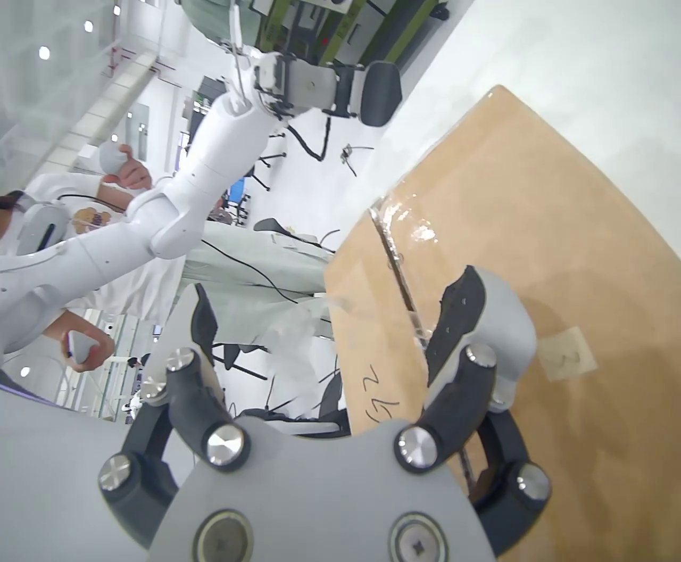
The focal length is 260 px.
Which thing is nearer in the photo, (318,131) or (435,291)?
(435,291)

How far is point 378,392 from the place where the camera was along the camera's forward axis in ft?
0.66

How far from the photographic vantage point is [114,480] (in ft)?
0.18

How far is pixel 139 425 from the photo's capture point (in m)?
0.07

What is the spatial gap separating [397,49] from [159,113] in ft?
18.59

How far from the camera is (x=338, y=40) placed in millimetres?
1245

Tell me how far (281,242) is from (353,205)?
0.31 m

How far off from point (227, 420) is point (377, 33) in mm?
1892

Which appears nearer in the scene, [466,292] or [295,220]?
[466,292]

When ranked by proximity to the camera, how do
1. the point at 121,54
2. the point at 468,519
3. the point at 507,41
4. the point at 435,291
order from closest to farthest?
1. the point at 468,519
2. the point at 435,291
3. the point at 507,41
4. the point at 121,54

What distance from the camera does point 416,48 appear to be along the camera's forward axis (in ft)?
4.20

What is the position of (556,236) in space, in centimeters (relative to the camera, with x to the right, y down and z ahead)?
(10.8, -1.5, 11.3)

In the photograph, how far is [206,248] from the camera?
668mm

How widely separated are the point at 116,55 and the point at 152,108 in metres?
1.25

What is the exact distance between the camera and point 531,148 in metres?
0.13

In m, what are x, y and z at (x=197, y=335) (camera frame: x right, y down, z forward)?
(-0.048, 0.024, 0.090)

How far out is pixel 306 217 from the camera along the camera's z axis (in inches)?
84.30

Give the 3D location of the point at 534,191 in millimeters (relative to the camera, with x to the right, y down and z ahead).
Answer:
(106, -40, 125)

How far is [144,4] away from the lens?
12.824 feet

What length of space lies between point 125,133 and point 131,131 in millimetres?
125

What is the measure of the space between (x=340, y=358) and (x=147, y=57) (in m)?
7.35

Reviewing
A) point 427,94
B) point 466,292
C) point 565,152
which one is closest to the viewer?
point 466,292
